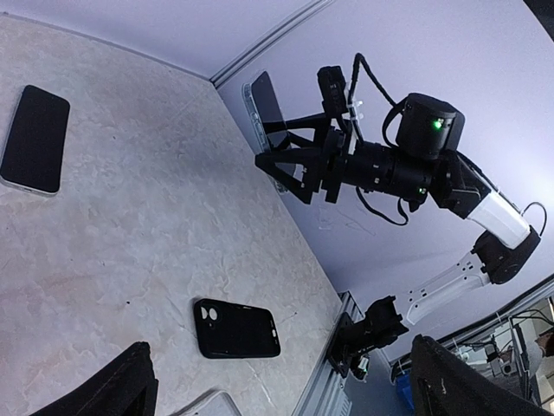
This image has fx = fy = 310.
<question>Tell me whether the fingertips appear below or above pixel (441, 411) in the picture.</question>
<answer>Above</answer>
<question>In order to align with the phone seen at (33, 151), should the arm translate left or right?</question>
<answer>Left</answer>
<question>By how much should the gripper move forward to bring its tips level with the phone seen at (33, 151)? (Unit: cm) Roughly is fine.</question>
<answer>19cm</answer>
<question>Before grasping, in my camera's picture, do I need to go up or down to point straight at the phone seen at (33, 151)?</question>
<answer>Up</answer>
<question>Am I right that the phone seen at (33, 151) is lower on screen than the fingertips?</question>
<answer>No</answer>
